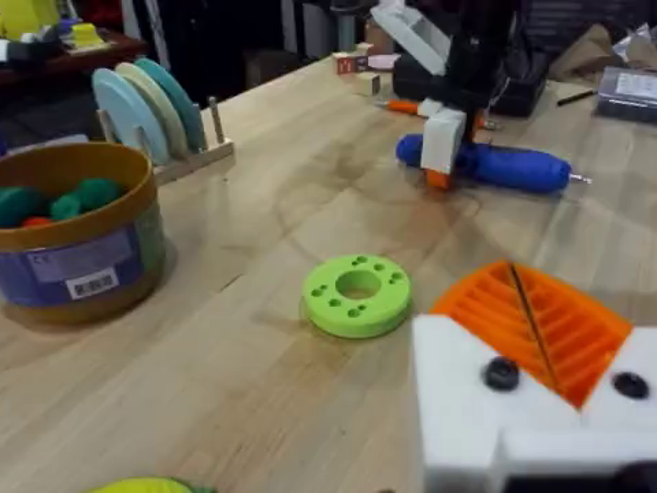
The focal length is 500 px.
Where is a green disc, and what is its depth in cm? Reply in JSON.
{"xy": [357, 286], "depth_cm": 43.0}
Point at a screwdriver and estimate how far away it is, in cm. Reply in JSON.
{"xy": [534, 171], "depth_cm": 56.2}
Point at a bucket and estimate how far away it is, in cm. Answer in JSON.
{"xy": [71, 269], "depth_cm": 35.6}
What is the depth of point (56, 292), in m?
0.362
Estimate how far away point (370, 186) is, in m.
0.589
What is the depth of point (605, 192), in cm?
59.0
